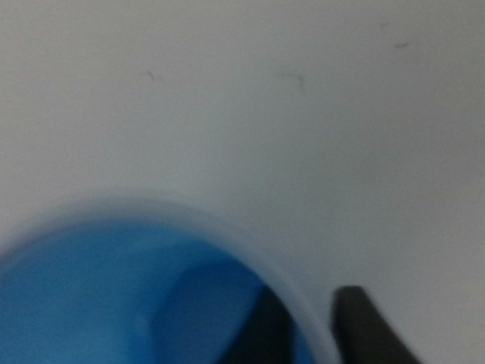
Operator: Estimate the true distance between the cup located at (119, 323) and the surface at (443, 49). Give it in millimeters. No need to be exact.
Robot: 111
Operator: How long would a straight line from the surface at (208, 328) to the surface at (167, 120) be? Give it in millimeters. No need to be exact.
Robot: 56
Operator: camera to the cup located at (119, 323) distance pls
Give it in millimeters. No need to be exact.
Robot: 162
